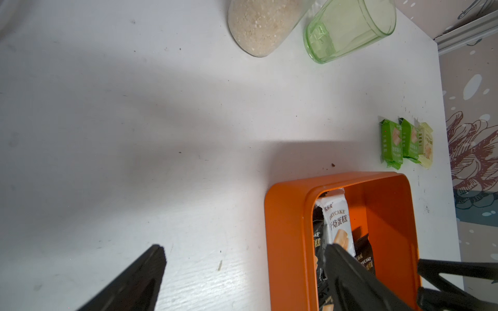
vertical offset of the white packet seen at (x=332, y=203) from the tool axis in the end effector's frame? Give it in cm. down 4.0 centimetres
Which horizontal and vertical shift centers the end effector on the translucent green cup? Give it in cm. right 10.9 centimetres and up 11.8 centimetres
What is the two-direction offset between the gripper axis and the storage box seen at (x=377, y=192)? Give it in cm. right 19.1 centimetres and down 7.5 centimetres
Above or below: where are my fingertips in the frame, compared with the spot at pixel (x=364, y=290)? above
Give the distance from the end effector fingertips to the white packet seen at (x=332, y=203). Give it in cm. 12.8 centimetres
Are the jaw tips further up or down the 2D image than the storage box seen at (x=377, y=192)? down
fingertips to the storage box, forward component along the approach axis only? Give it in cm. 13.8 centimetres
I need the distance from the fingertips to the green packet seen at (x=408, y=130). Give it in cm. 41.3 centimetres
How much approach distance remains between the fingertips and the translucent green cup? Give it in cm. 15.7 centimetres
